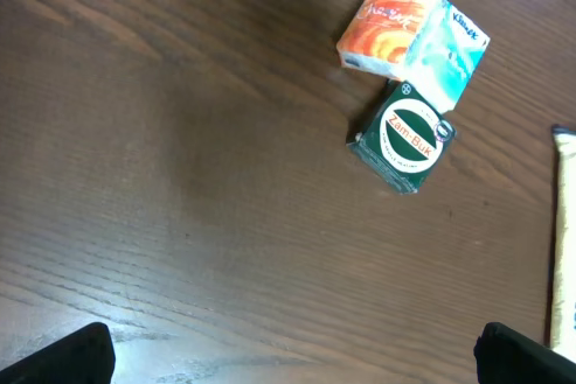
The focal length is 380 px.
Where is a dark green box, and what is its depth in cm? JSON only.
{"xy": [401, 145], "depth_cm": 28.5}
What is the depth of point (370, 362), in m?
0.306
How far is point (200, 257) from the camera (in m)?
0.270
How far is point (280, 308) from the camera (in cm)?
28.6
